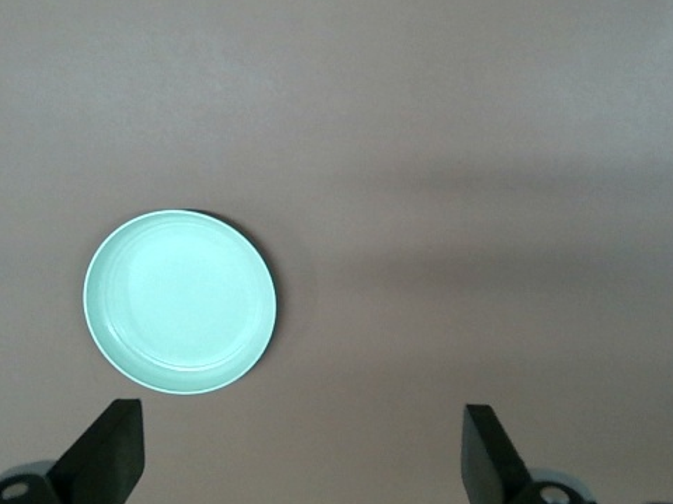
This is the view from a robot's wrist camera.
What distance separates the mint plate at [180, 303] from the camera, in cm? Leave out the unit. 58.6
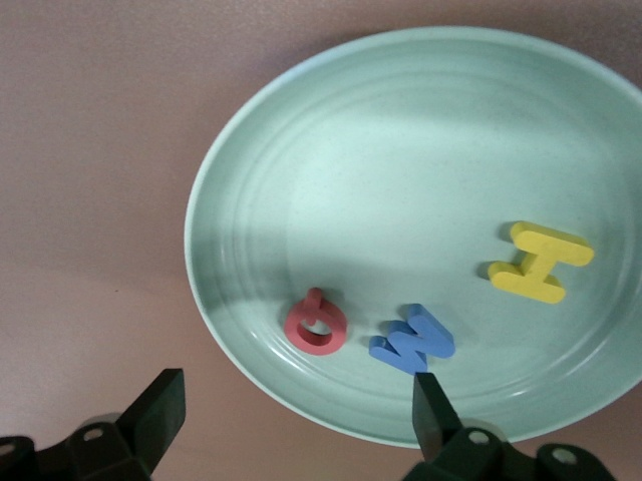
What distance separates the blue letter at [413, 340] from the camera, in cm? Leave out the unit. 19.2
